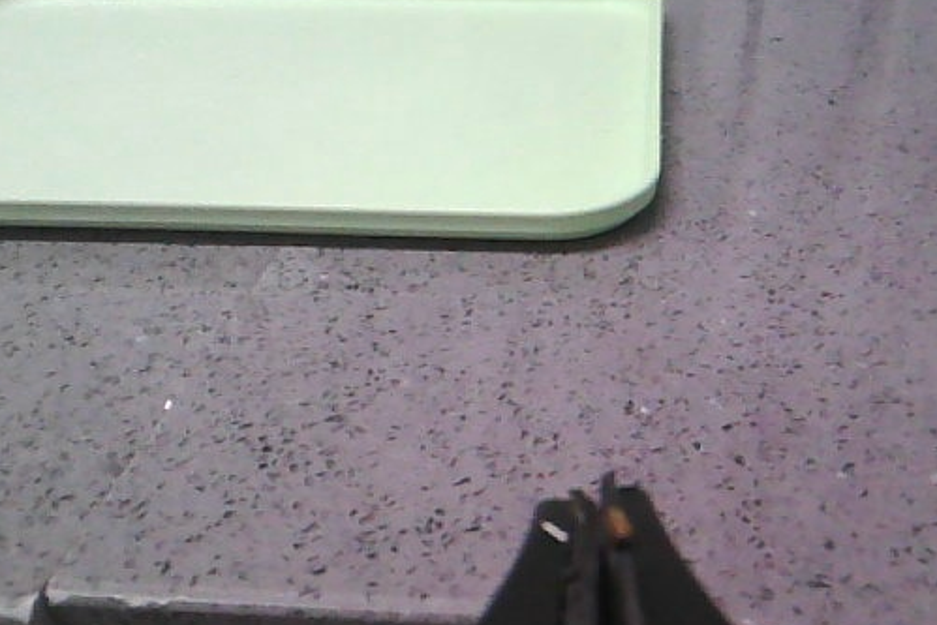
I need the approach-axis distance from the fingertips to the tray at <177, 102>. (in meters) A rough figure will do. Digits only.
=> 0.29
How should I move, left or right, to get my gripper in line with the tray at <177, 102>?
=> left
